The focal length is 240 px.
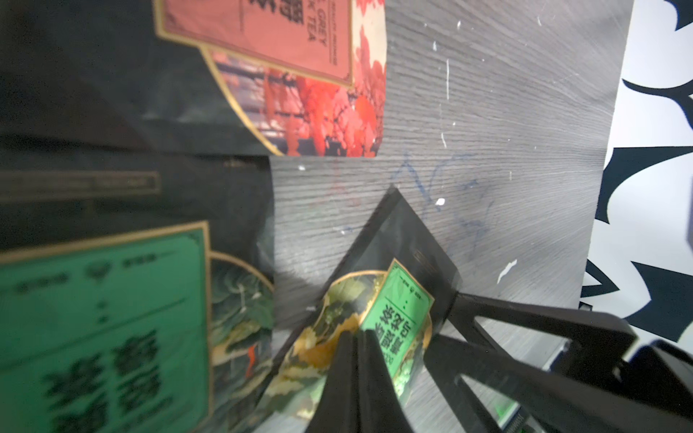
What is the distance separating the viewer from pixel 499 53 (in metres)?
0.14

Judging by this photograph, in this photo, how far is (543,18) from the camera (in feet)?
0.53

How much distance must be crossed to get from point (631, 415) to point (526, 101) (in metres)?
0.17

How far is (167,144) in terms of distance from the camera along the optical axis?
0.164ft

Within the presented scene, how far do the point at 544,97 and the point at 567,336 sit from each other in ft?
0.52

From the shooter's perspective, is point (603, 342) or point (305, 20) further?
point (603, 342)

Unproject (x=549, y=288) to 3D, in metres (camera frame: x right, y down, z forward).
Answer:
(0.222, 0.082, 0.272)

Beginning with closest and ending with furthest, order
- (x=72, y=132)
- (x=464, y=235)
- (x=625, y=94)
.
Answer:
1. (x=72, y=132)
2. (x=464, y=235)
3. (x=625, y=94)

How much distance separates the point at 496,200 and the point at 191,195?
6.81 inches

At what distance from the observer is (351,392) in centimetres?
6.5

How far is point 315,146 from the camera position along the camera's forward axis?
0.07 meters

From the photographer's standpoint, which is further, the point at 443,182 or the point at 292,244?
the point at 443,182

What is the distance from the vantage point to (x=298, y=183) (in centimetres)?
8.0

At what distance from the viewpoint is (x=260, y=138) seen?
62mm

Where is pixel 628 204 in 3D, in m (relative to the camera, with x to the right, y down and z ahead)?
(0.439, -0.008, 0.381)

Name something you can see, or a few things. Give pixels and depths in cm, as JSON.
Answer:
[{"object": "light-green-label tea bag", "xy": [401, 311], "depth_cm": 10.4}]

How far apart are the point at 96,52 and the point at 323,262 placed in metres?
0.07

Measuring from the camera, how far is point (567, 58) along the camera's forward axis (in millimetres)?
199
